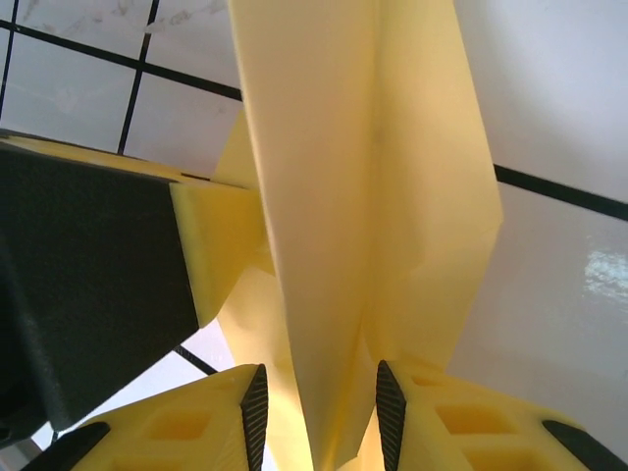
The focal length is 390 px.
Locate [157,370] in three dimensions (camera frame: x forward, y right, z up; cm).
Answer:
(16.0, -6.5, -5.4)

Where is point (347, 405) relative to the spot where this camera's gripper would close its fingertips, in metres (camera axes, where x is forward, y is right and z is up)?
(0.017, 0.008, -0.013)

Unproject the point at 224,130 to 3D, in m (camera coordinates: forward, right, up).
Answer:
(0.140, -0.032, 0.040)

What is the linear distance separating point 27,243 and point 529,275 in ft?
0.361

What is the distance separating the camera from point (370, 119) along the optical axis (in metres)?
0.108

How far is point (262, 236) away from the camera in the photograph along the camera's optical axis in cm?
11.6

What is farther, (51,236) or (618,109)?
(618,109)

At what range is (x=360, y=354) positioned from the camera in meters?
0.114

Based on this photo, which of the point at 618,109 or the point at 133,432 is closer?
the point at 133,432

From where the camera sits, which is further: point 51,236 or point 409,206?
point 409,206

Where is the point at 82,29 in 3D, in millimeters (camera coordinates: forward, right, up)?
(173, -104, 94)

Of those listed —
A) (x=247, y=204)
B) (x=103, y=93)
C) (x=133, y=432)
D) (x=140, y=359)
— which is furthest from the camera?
(x=103, y=93)

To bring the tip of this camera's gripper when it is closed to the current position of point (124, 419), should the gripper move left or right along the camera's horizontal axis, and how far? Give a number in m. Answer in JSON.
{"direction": "left", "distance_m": 0.034}

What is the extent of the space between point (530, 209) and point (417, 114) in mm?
38

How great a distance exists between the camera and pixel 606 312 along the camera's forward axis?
0.300 feet

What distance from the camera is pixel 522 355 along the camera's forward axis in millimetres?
100

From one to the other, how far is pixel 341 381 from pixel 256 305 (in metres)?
0.037

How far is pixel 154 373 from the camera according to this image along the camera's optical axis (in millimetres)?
161

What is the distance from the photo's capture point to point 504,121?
0.099 metres

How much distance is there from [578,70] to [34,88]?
0.748 feet

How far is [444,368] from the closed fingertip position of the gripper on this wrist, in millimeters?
37

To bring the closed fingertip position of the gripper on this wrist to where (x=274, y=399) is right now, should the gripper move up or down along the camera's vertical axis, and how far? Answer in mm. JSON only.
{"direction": "down", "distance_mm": 18}

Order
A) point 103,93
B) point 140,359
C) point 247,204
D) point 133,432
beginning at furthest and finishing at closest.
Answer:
point 103,93
point 247,204
point 140,359
point 133,432

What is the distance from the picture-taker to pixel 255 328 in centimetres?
12.9

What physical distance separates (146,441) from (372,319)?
7.0 centimetres

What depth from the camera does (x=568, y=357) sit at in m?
0.095

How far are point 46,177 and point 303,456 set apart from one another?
0.356ft
